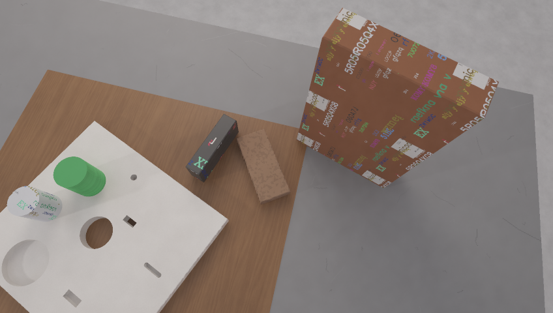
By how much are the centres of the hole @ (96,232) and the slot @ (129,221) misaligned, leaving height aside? about 3.0 centimeters
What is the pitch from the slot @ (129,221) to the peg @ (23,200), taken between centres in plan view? about 7.7 centimeters
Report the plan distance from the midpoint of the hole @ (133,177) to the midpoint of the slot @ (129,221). about 4.2 centimeters
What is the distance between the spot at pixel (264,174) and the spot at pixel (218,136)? about 5.8 centimeters
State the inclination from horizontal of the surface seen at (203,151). about 0°
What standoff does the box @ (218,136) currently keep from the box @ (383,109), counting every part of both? about 6.2 centimeters
